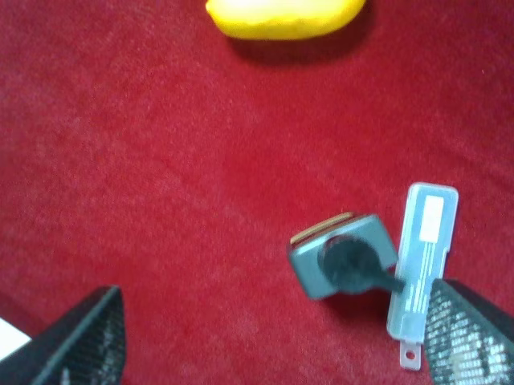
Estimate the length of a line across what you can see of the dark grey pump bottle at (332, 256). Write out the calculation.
Real size: about 6.5 cm
Endpoints: (289, 261), (395, 249)
Size in pixels = sqrt((395 - 289)^2 + (261 - 249)^2) = 107 px
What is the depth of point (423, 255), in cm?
38.6
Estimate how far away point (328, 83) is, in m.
0.403
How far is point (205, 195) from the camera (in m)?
0.408
